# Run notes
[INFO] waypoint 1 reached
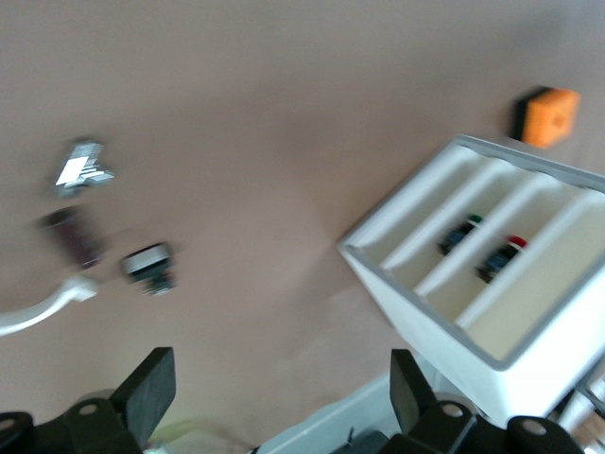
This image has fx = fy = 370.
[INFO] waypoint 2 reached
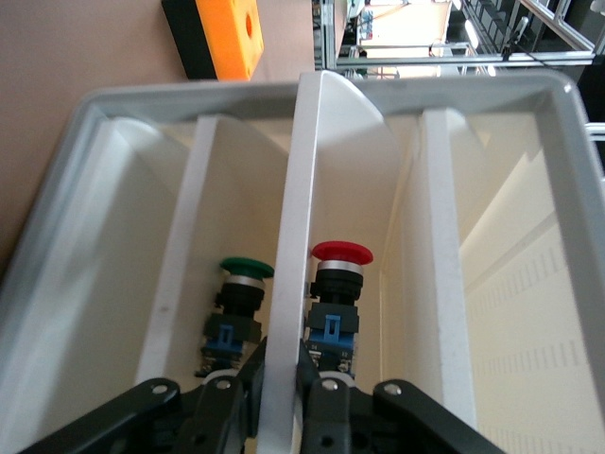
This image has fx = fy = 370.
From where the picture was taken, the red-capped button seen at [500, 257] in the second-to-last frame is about 0.535 m away.
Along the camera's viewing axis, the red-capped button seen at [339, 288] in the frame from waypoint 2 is 0.220 m out.
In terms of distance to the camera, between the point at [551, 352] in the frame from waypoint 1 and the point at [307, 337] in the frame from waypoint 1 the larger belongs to the point at [307, 337] in the frame from waypoint 1.
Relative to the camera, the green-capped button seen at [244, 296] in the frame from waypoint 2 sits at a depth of 0.239 m.
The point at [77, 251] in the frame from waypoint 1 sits 0.380 m from the camera.
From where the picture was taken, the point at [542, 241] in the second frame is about 0.203 m away.
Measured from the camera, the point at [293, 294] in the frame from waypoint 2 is 0.157 m away.
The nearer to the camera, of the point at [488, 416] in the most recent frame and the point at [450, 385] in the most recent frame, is the point at [450, 385] in the most recent frame.
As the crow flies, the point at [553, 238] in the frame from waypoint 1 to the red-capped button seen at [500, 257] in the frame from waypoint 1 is 0.093 m.
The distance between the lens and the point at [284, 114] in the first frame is 0.443 m.
